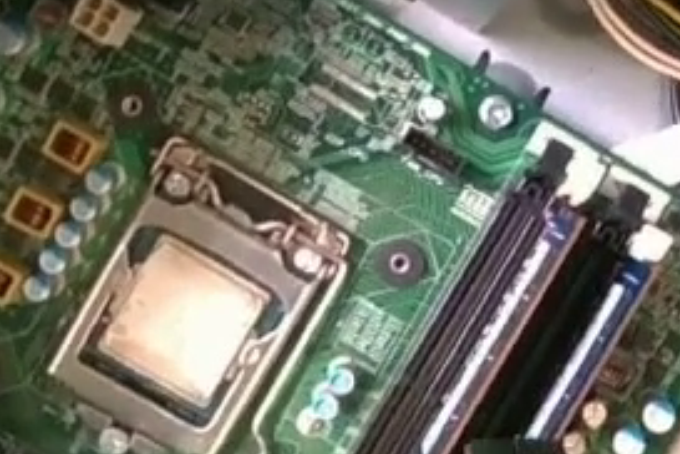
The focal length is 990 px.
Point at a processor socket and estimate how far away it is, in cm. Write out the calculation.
Location: (215, 290)
Endpoints: (134, 431), (267, 189)
Apparent size = sqrt((267 - 134)^2 + (431 - 189)^2) = 276 px
Real size: about 6.7 cm
Depth = focal length * real size / apparent size = 990 * 6.7 / 276 = 24.0 cm
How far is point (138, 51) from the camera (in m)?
0.24
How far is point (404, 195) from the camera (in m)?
0.24
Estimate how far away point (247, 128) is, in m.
0.24
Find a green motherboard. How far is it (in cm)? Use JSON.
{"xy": [48, 88], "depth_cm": 23.5}
